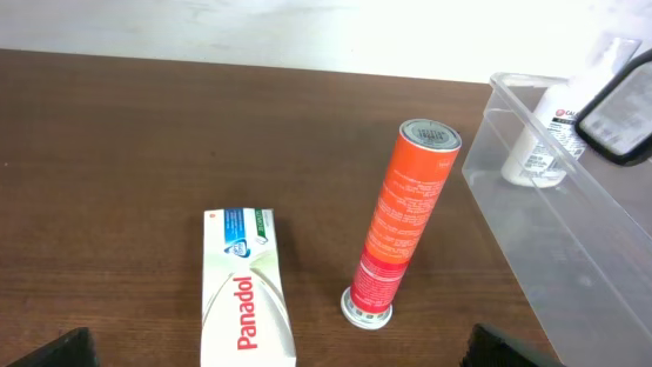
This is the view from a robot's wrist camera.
### How far off is the white Calamol bottle from the hand's fingertips in cm?
27.3

### if the hand moves 6.4 cm straight ahead, does it still fall short of the white Panadol box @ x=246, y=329
yes

### Looking at the image, is the white Panadol box situated on the gripper's left or right?
left

